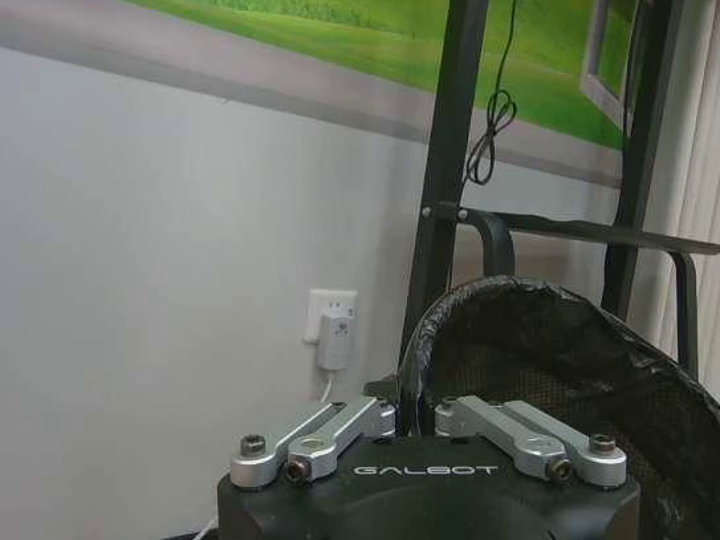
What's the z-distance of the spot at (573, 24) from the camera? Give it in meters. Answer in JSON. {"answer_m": 1.013}
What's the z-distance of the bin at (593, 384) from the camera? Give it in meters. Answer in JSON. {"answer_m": 0.304}
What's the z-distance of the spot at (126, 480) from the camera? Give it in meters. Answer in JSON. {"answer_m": 0.721}
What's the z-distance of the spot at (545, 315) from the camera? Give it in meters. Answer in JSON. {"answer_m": 0.295}
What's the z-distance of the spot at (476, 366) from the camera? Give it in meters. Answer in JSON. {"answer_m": 0.296}
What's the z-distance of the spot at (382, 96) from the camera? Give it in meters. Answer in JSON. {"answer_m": 0.824}
